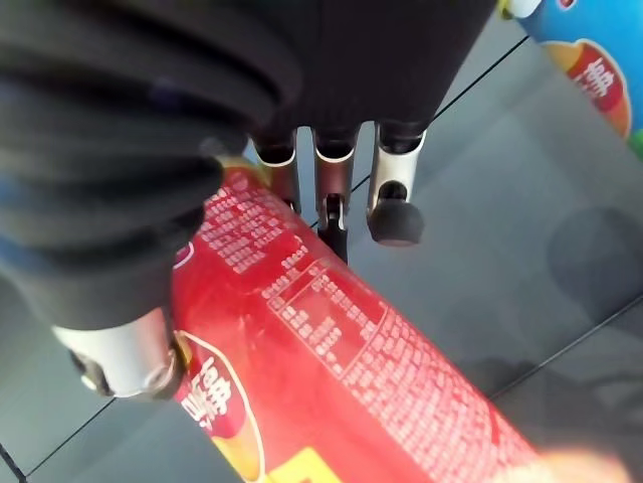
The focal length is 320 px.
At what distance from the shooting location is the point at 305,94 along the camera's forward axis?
6.6cm

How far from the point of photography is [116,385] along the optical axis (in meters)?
0.073

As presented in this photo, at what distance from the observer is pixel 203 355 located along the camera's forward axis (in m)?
0.085

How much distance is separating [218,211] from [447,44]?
7.3 cm

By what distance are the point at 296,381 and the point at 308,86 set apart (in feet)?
0.224

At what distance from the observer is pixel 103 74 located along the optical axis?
0.138 feet

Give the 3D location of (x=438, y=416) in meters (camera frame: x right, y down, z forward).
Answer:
(0.034, 0.041, 0.083)

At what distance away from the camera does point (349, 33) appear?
0.176 ft

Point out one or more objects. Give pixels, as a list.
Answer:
- red can (331,363)

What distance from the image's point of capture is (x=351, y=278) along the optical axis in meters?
0.097

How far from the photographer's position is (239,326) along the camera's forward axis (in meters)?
0.085

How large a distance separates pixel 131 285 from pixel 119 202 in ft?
0.054

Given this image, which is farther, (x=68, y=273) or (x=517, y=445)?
(x=517, y=445)

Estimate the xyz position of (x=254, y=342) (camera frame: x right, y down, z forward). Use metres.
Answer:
(-0.014, 0.023, 0.084)

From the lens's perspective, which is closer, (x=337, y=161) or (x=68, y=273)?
(x=68, y=273)

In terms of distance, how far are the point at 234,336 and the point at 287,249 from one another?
0.029 m

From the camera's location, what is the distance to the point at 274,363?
3.23 inches

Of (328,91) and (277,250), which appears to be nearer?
(328,91)
